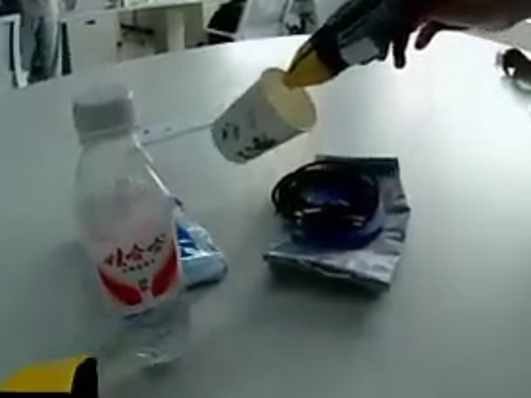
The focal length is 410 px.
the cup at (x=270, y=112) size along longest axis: 4 inches
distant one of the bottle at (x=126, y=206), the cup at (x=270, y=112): the cup
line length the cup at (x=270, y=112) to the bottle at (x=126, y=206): 7 inches
